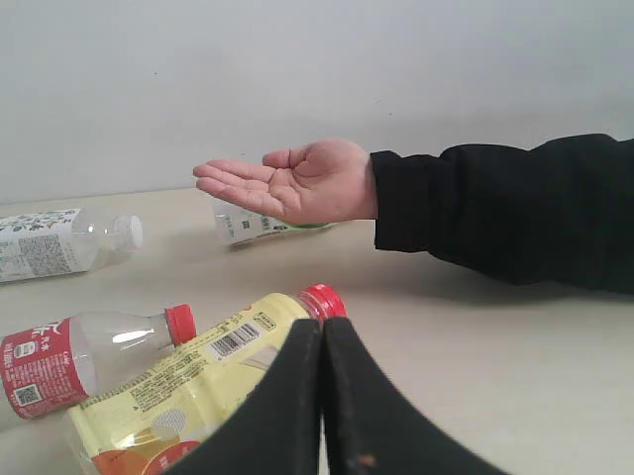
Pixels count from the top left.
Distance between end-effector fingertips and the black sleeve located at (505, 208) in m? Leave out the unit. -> 0.267
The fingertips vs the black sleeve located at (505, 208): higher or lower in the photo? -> lower
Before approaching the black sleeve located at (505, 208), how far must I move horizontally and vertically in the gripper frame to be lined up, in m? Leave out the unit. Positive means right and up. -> (0.136, -0.041)
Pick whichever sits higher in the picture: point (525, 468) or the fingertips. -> the fingertips
